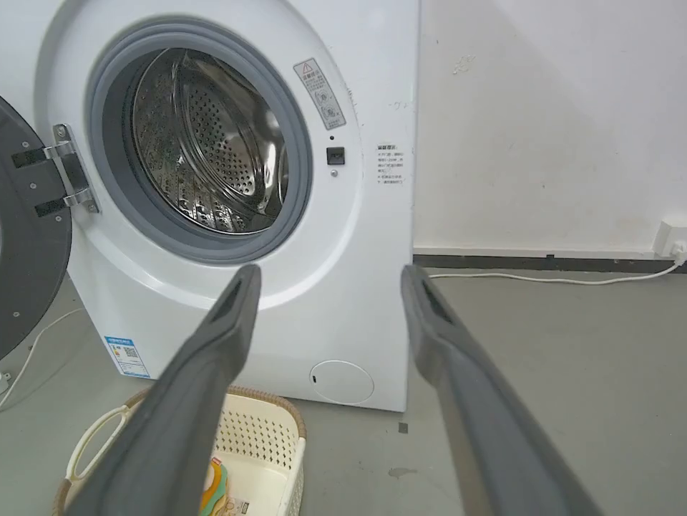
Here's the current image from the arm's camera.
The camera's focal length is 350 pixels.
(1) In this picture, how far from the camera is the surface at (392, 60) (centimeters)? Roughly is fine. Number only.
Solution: 36
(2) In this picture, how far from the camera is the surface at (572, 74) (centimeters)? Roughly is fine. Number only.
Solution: 78
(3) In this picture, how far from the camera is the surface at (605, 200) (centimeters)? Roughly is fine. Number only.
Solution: 90
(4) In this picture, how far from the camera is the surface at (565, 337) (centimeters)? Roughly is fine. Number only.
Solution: 80
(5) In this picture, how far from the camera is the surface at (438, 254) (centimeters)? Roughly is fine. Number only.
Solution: 105
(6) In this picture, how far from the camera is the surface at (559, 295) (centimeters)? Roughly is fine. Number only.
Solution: 93
